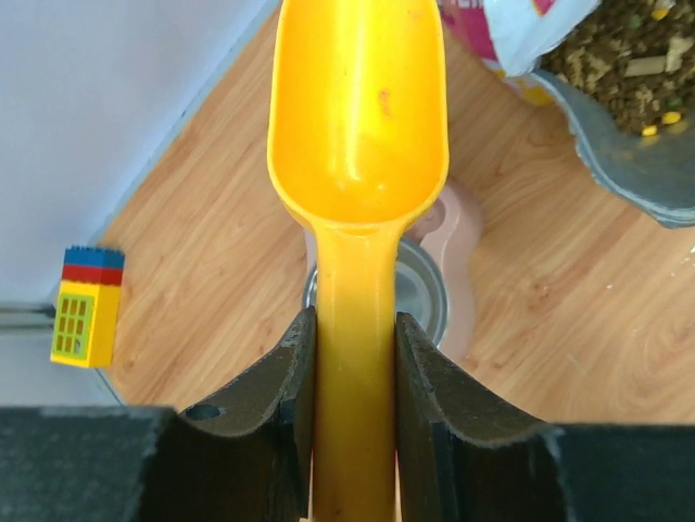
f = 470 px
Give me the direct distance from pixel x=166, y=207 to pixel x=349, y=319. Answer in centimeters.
50.2 centimeters
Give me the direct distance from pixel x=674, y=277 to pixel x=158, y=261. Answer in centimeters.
53.0 centimeters
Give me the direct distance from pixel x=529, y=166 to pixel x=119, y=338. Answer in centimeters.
50.0 centimeters
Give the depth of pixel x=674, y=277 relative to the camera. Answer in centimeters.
36.8 centimeters
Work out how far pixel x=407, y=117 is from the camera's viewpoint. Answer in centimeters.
16.6 centimeters
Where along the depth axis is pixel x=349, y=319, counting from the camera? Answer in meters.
0.127 meters
